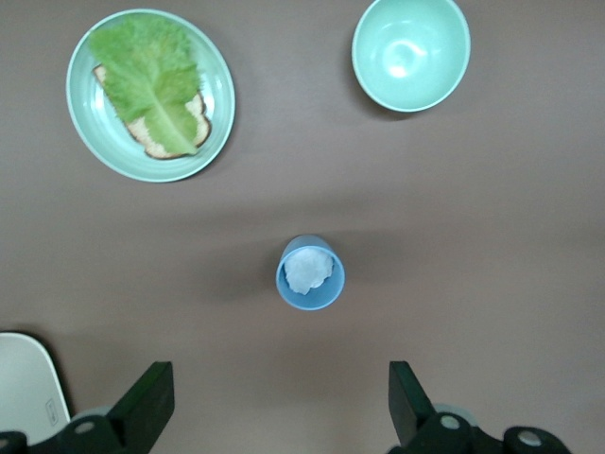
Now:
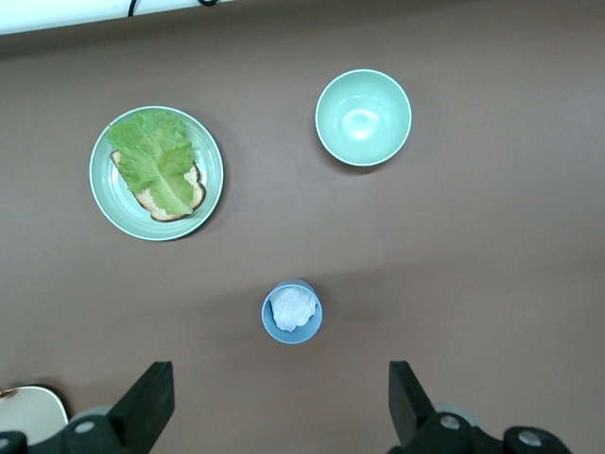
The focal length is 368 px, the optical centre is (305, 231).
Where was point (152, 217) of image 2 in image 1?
[146, 152]
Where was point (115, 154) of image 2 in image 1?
[100, 70]
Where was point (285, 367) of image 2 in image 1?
[291, 326]
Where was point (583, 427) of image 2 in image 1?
[578, 394]
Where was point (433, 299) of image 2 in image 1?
[455, 265]
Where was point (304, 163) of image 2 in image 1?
[331, 100]
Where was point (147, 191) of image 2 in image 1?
[141, 121]
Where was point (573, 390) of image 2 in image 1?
[577, 361]
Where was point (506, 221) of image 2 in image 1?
[546, 187]
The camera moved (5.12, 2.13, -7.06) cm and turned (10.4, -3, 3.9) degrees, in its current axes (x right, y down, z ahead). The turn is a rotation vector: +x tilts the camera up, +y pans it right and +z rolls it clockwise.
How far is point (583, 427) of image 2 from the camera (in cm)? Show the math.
Match in image 1: (578, 394)
Lens distortion: small
Corrected for the turn = (578, 394) rotated by (-10.4, 3, -3.9) degrees = (655, 468)
Disparity in x = 655 − 583 = 72 px
Pixels from centre = 655 − 305 = 350 px
Depth = (focal length × move right − pixels from centre × move ahead) ÷ disparity = (368 × 5.12 − 350 × (-7.06)) ÷ 72 = (1884.16 − (-2471)) ÷ 72 = 4355.16 ÷ 72 = 60.5 cm
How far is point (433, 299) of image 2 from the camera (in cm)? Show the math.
Match in image 1: (455, 265)
Lens distortion: small
Corrected for the turn = (455, 265) rotated by (-10.4, 3, -3.9) degrees = (488, 324)
Disparity in x = 488 − 433 = 55 px
Pixels from centre = 488 − 305 = 183 px
Depth = (focal length × move right − pixels from centre × move ahead) ÷ disparity = (368 × 5.12 − 183 × (-7.06)) ÷ 55 = (1884.16 − (-1291.98)) ÷ 55 = 3176.14 ÷ 55 = 57.7 cm
